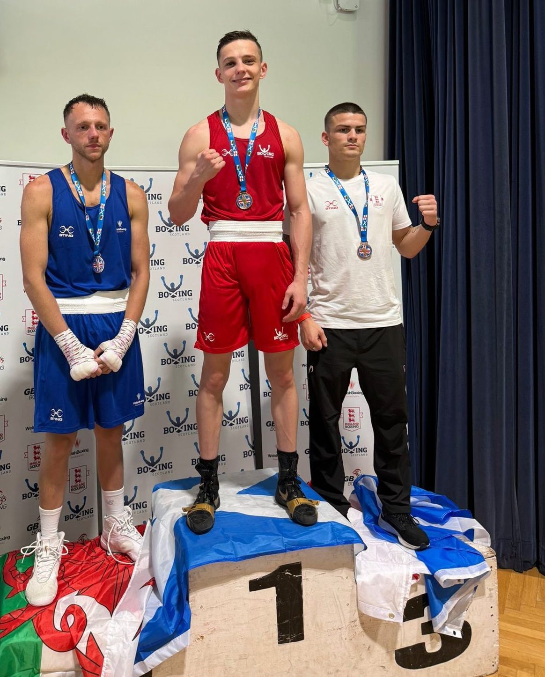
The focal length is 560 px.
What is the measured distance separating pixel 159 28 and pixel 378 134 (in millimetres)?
1446

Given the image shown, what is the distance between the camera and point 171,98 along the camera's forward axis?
10.2 ft

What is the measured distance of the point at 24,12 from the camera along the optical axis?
2.81 meters

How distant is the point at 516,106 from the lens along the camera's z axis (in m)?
2.74

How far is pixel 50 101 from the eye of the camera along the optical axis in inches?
114

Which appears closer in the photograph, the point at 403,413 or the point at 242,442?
the point at 403,413

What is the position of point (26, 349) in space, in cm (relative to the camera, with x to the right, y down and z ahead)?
(-114, 5, 258)

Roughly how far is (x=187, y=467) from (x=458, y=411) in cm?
146

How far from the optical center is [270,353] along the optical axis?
2000 mm

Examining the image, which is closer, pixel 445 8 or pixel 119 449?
pixel 119 449

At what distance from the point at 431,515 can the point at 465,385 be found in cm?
87

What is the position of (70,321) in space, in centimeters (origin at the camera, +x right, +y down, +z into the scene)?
(-73, -6, 202)

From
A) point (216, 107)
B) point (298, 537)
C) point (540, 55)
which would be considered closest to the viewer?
point (298, 537)

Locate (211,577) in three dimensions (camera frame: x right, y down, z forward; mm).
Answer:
(-193, 755, 1753)

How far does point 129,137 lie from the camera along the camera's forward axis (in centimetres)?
305

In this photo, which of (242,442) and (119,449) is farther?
(242,442)

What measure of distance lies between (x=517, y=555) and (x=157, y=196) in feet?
8.38

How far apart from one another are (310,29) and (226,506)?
2.86 metres

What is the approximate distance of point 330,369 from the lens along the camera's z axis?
2143 mm

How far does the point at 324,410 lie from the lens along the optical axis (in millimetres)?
2166

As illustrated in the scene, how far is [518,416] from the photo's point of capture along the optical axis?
2.79 metres

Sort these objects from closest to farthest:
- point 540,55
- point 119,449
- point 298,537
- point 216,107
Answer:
point 298,537
point 119,449
point 540,55
point 216,107

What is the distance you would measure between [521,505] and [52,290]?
2.41 metres
